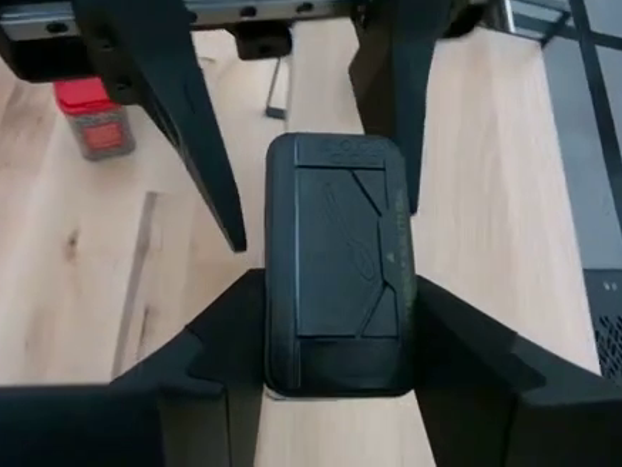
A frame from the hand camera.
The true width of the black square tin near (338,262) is 3.0 cm.
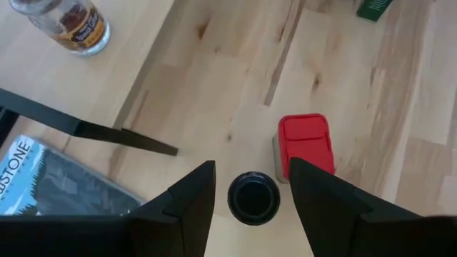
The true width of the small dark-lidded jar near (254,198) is 4.4 cm.
